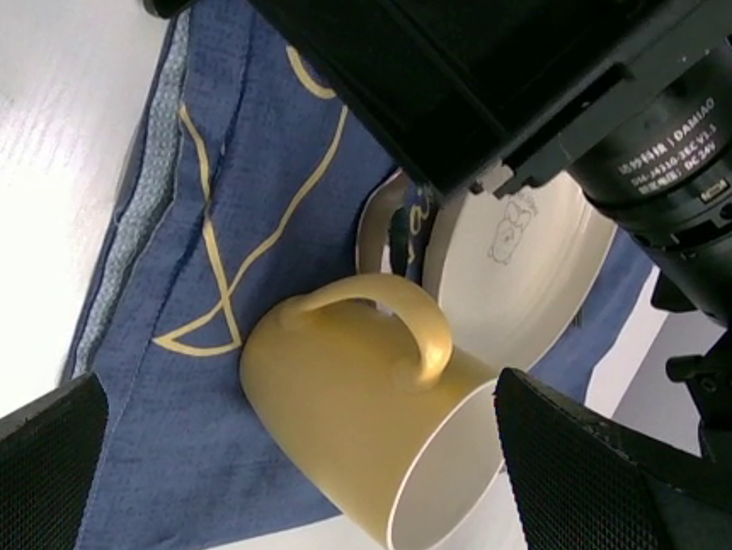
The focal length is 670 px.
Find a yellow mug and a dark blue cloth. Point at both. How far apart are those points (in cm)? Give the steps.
Yellow mug: at (370, 397), depth ≈ 23.5 cm
Dark blue cloth: at (191, 479), depth ≈ 29.3 cm
Offset in the image plane ≈ 8.6 cm
Depth offset = 29.3 - 23.5 = 5.8 cm
Distance = √(offset in the image plane² + depth offset²) = √(8.6² + 5.8²) = 10.4 cm
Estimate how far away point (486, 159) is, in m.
0.17
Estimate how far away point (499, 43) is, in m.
0.16
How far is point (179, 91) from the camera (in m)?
0.22
